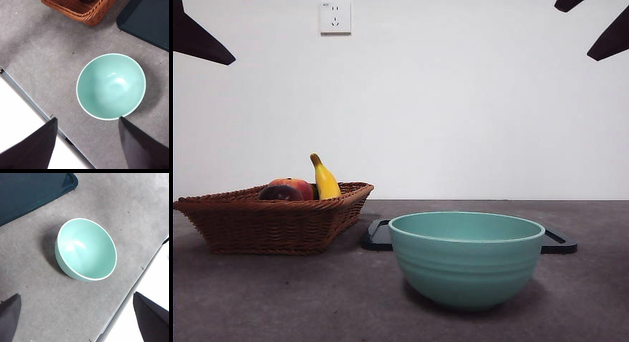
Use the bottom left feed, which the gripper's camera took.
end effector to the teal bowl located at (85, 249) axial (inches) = 11.0
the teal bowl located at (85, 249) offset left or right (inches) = right by 0.6
